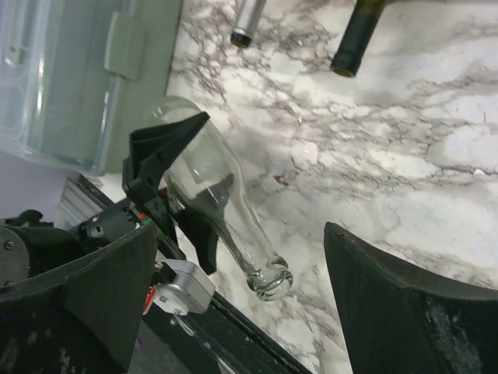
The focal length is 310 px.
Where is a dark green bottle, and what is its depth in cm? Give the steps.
Pixel: (346, 61)
Edge pixels: (346, 30), (369, 40)
Size in the image = √((369 − 346)² + (40 − 30)²) = 25 px
Physical size ≈ 2.5 cm
Distance = focal length × physical size ÷ size in the image = 310 × 2.5 ÷ 25 = 31.0 cm
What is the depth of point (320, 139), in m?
0.411
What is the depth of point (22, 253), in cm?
20.7
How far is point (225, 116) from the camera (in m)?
0.503
